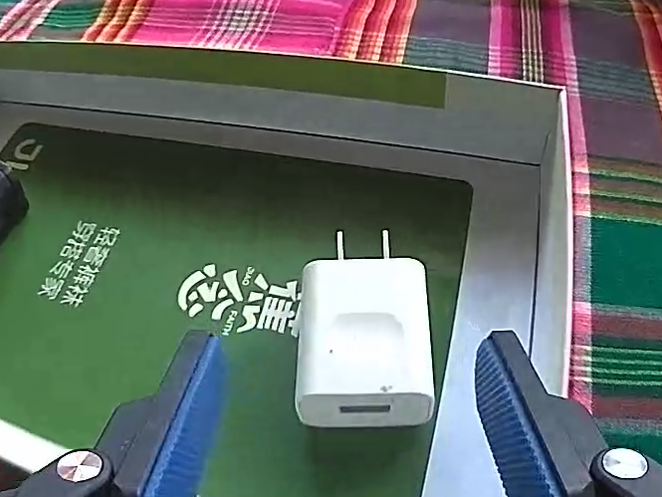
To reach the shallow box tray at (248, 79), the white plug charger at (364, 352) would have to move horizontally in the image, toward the left.
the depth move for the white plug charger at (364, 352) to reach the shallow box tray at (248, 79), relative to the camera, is farther
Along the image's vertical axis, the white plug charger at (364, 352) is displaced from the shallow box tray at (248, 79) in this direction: down.
